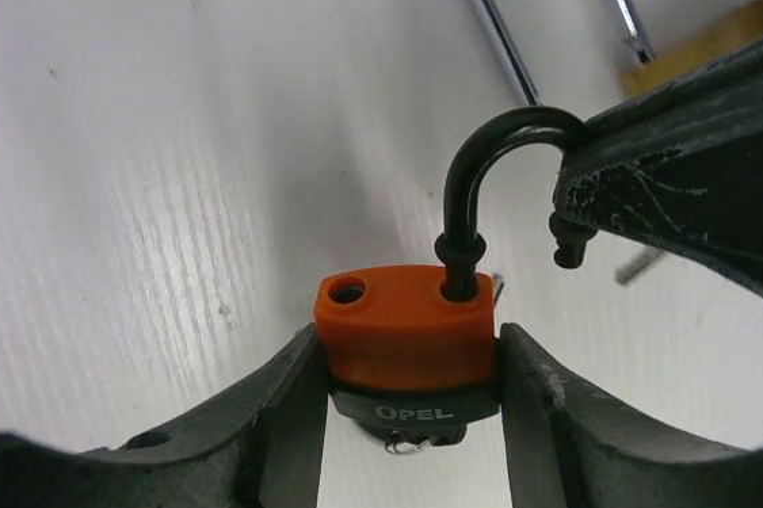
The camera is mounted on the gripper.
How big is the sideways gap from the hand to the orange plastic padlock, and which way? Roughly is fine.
1 mm left
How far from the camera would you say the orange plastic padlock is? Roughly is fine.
127 mm
